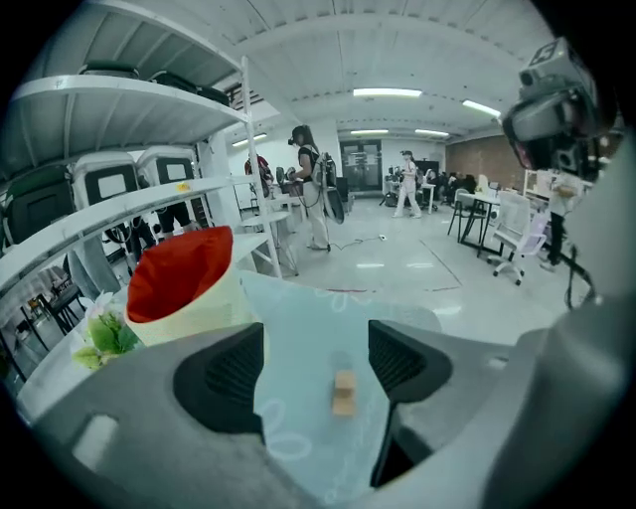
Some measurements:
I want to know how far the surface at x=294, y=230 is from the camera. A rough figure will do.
That's 307 centimeters.
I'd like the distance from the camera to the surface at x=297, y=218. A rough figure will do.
It's about 350 centimeters away.
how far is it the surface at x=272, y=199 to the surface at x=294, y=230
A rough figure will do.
I'd say 111 centimeters.
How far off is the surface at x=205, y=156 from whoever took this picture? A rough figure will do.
About 94 centimeters from the camera.
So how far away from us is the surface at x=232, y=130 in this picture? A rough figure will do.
Around 300 centimeters.
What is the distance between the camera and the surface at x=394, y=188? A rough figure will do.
468 centimeters or so.
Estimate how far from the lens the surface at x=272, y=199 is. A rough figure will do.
I'd estimate 202 centimeters.
